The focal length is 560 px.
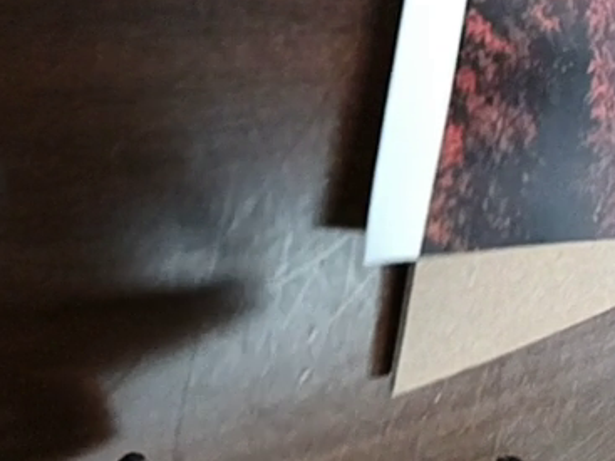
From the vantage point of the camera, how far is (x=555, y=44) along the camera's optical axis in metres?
0.131

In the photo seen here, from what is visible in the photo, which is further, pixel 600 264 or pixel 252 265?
pixel 600 264

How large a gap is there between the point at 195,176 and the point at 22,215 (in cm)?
3.1

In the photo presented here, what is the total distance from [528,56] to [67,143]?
106 mm

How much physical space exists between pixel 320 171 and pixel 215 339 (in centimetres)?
4.0

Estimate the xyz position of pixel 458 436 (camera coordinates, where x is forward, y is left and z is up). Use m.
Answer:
(0.171, -0.049, -0.067)

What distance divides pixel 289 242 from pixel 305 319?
1.9 cm

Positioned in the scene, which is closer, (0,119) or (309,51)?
(0,119)

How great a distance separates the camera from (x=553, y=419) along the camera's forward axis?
209mm

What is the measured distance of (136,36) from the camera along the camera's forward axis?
8.4 centimetres

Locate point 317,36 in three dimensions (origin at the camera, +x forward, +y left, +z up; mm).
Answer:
(101, -2, 36)

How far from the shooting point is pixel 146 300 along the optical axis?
0.100 m

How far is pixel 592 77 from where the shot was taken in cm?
14.5

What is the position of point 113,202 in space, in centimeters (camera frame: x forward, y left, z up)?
(9.1, 3.3, 0.5)

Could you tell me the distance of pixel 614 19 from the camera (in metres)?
0.144

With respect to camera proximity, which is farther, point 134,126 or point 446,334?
point 446,334

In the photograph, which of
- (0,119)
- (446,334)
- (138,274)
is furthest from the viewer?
(446,334)

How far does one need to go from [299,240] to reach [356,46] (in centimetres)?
4.0

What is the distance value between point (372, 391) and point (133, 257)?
0.074 meters

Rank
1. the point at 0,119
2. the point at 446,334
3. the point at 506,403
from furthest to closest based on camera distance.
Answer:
the point at 506,403 → the point at 446,334 → the point at 0,119

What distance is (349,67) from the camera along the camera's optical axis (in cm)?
10.7

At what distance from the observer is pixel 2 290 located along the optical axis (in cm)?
8.6

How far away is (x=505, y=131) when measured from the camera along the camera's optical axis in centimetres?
13.0
